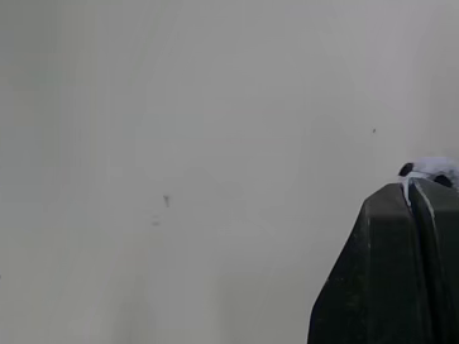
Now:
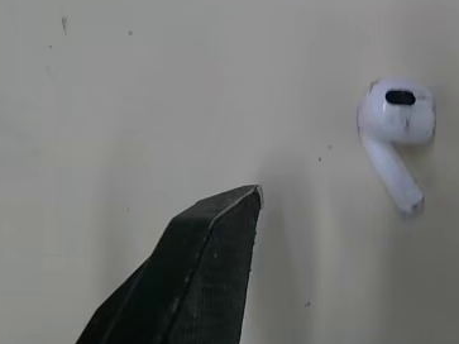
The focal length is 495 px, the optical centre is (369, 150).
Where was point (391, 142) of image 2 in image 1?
moved
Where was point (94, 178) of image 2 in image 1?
[207, 338]
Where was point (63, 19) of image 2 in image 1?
[165, 195]
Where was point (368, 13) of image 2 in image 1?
[432, 136]
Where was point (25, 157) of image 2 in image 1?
[142, 329]
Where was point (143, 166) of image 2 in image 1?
[251, 317]
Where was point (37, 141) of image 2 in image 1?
[151, 311]
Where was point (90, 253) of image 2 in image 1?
out of view
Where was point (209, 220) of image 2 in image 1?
on the gripper
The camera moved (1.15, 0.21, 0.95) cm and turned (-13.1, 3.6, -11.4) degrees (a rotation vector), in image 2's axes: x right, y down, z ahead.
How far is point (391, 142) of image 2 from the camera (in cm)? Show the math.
Same point in image 1: it moved, so can't triangulate
Depth by eye ≈ 11.3 cm
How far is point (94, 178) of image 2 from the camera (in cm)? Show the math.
Same point in image 1: (207, 338)
Lens distortion: small
Corrected for the turn = (207, 338) rotated by (13.1, -3.6, 11.4) degrees = (159, 183)
Shift in x = 159 - 94 = 65 px
Pixels from centre = 159 - 369 = -210 px
Depth = (focal length * move right - pixels from centre * move ahead) / shift = (495 * 1.15 - (-210) * 0.95) / 65 = (569.25 - (-199.5)) / 65 = 768.75 / 65 = 11.8 cm
